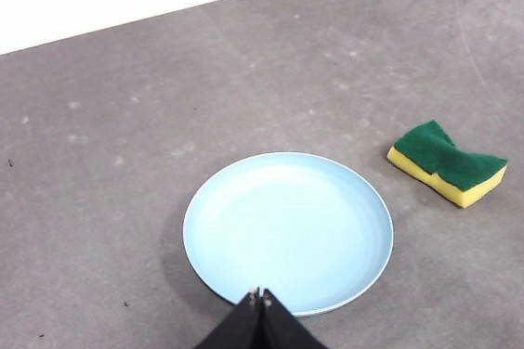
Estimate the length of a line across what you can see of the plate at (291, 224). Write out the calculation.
Physical size ≈ 20.0 cm
Edge pixels: (185, 211), (390, 252)
Size in the image = √((390 − 185)² + (252 − 211)²) = 209 px
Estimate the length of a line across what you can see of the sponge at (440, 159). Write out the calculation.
Physical size ≈ 10.7 cm
Edge pixels: (401, 138), (492, 188)
Size in the image = √((492 − 401)² + (188 − 138)²) = 104 px
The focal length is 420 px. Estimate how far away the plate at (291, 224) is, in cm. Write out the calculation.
Distance = focal length × physical size / size in the image = 420 × 20.0 / 209 = 40.2 cm
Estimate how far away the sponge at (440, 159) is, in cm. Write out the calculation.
Distance = focal length × physical size / size in the image = 420 × 10.7 / 104 = 43.2 cm
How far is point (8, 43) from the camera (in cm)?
66.3
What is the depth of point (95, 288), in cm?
39.6
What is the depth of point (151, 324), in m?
0.37
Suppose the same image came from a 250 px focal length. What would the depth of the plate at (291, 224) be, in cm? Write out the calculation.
Distance = focal length × physical size / size in the image = 250 × 20.0 / 209 = 23.9 cm
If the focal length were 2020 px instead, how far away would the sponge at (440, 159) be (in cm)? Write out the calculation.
Distance = focal length × physical size / size in the image = 2020 × 10.7 / 104 = 207.8 cm
